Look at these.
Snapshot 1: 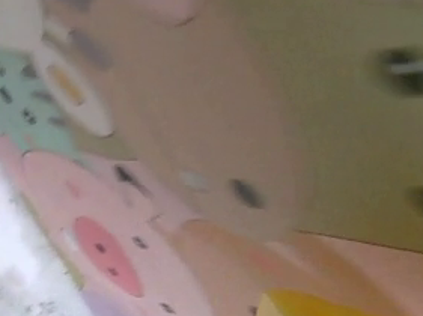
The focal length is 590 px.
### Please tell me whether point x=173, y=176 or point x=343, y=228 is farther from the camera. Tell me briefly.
The farther one is point x=173, y=176.

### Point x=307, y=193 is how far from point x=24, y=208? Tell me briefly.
Just about 11.2 centimeters.

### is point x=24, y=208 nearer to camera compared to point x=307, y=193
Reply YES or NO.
NO.

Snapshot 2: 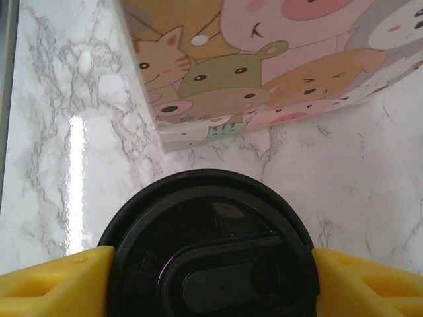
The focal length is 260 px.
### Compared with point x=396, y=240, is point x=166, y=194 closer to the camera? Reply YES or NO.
YES.

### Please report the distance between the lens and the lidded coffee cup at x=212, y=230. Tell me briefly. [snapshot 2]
Roughly 10.0 centimeters.

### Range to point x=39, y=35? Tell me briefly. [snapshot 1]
Looks like 9.5 centimeters.

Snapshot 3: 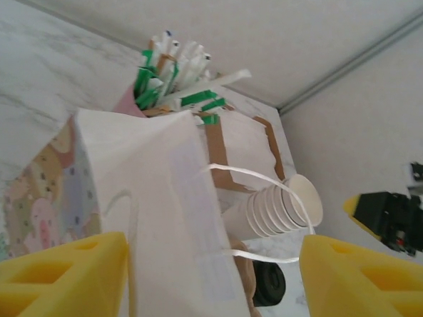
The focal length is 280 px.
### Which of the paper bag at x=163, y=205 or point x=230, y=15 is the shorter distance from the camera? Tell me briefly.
The paper bag at x=163, y=205 is closer to the camera.

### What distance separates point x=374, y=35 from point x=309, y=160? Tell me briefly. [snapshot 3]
~41.1 centimeters

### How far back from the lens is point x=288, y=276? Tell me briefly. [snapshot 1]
Approximately 10.0 centimeters.

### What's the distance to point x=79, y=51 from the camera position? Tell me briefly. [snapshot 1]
It's about 9.2 centimeters away.

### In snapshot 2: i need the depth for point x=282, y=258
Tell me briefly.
9.6 centimeters from the camera.

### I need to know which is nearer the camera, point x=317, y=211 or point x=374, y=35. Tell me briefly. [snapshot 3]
That's point x=317, y=211.

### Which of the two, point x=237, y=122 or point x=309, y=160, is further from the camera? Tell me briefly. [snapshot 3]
Point x=309, y=160 is further.

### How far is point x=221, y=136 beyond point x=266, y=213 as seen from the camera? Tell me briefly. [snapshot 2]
Something like 11.4 centimeters.

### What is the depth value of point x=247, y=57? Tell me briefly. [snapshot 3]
Maybe 77.6 centimeters.

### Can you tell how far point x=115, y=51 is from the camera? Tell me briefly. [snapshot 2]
Looks like 23.9 centimeters.

